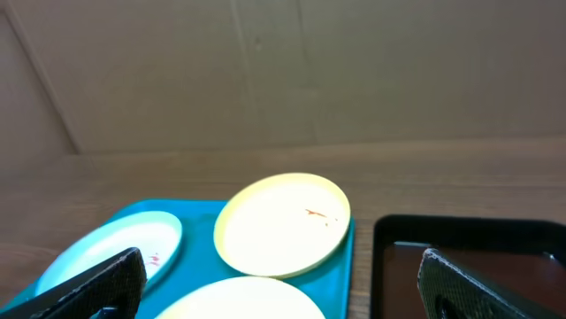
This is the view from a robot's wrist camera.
Q: How far to the side of the end effector does the blue-white plate @ (148, 230) lie? A rough figure will do. Write numbers in words.
A: eight inches left
Q: how far do the fingers have to go forward to get to the blue-white plate @ (148, 230)
A rough figure will do. Write numbers in words.
A: twelve inches
Q: How far forward must the end effector still travel before its fingertips come level with the pale yellow plate @ (281, 225)? A rough figure will do. Write numbers in words.
A: ten inches
